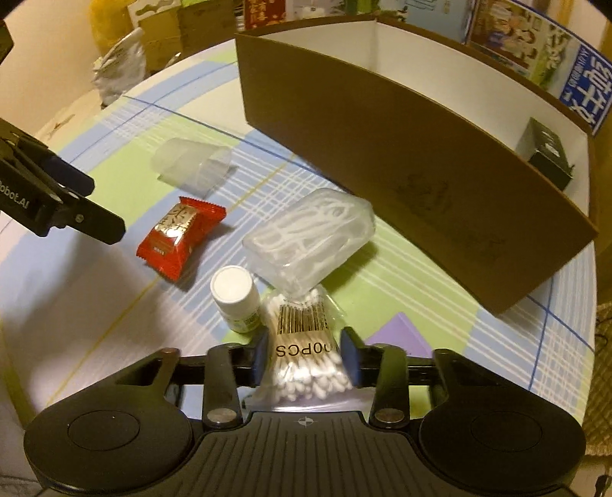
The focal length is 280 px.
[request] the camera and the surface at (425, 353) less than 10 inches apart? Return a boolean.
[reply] True
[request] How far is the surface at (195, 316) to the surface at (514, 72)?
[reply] 16.7 inches
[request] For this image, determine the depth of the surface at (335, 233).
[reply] 7.4 inches.
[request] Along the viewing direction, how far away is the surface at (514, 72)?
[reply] The depth is 8.4 inches.
